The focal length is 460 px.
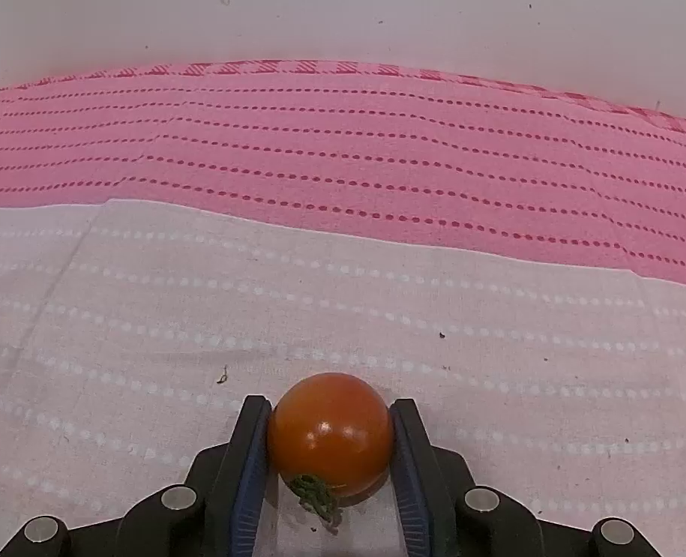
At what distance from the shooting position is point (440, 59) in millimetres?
275

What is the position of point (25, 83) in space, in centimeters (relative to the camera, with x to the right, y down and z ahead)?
(-25.6, -16.1, 28.6)

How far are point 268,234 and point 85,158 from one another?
0.392 ft

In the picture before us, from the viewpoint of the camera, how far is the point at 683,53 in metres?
0.237

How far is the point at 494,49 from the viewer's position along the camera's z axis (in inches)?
10.42

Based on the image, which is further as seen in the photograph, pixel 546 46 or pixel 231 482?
pixel 546 46

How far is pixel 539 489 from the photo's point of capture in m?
0.116

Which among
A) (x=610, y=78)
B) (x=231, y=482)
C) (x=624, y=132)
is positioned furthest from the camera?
(x=610, y=78)

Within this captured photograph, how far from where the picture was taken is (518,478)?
0.387ft

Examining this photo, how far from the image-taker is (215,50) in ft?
0.918

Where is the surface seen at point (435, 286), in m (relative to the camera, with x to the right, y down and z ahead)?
(0.033, 0.003, 0.165)

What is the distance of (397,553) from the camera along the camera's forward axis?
0.104 meters

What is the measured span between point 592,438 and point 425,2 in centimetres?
25.6

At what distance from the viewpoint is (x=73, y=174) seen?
20.2 cm

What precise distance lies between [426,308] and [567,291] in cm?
5.9

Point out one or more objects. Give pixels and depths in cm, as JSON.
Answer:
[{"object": "red tomato", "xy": [331, 435], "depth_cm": 9.9}]

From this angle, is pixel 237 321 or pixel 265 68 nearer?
pixel 237 321

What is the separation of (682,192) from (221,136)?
261mm
